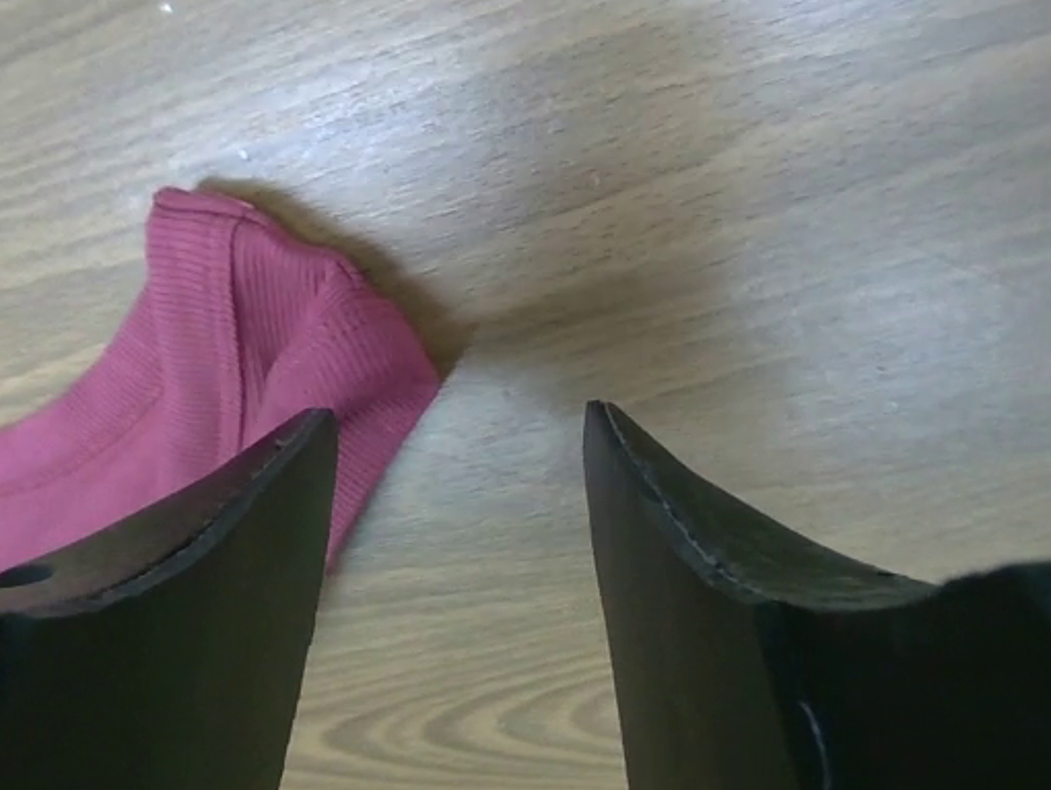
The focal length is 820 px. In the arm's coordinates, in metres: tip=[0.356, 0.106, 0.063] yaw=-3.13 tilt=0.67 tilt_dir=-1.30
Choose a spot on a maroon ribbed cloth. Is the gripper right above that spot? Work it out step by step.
Maroon ribbed cloth: at (256, 326)
Going straight down, the gripper lands at: (494, 373)
Error right in the picture ≈ -0.052 m
Error up in the picture ≈ 0.012 m
Picture right, in the arm's axes = (cos(yaw), sin(yaw)) = (cos(-3.13), sin(-3.13)) = (-1.000, -0.012)
Picture up, in the arm's axes = (-sin(yaw), cos(yaw)) = (0.012, -1.000)
Move = error right × picture right + error up × picture up = -0.052 × (-1.000, -0.012) + 0.012 × (0.012, -1.000) = (0.052, -0.011) m
Goal = tip + move = (0.356, 0.106) + (0.052, -0.011) = (0.408, 0.095) m
Length of the move = √(0.052² + (-0.011)²) = 0.053 m
Lined up (within 0.02 m)? 0.053 ≥ 0.02, so no
